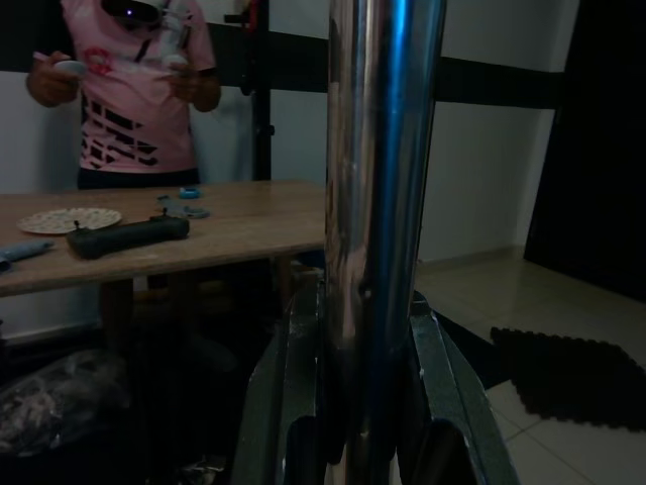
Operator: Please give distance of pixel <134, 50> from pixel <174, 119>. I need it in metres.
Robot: ~0.184 m
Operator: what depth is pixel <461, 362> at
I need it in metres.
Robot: ~0.071 m
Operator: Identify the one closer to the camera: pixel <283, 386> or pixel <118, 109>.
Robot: pixel <283, 386>
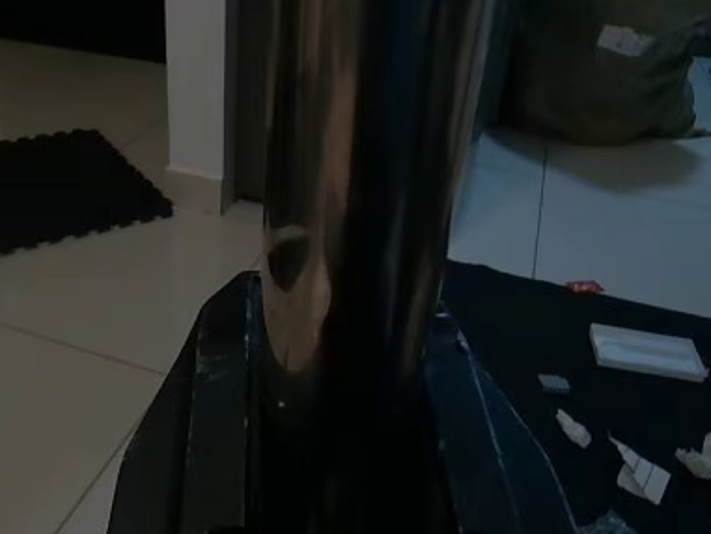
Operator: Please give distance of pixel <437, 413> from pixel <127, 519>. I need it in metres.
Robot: ~0.030 m
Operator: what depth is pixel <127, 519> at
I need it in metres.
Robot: ~0.066 m
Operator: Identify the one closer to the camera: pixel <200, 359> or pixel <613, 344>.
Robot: pixel <200, 359>
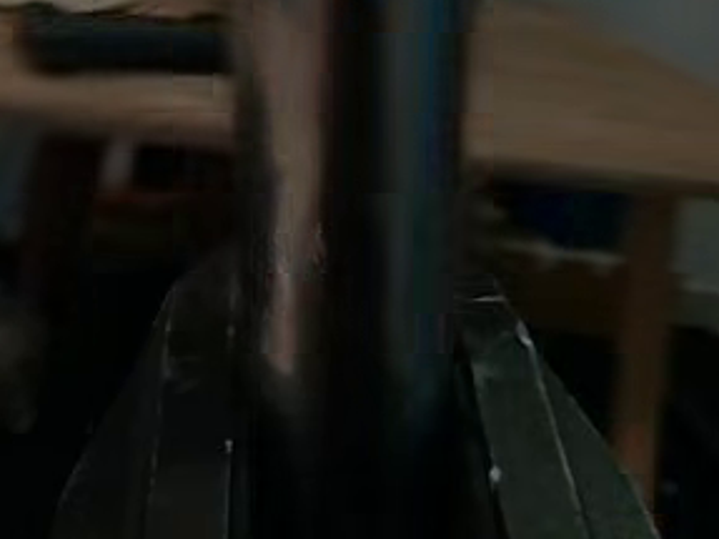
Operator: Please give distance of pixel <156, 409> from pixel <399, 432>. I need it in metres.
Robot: ~0.018 m
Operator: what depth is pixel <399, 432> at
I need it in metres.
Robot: ~0.076 m
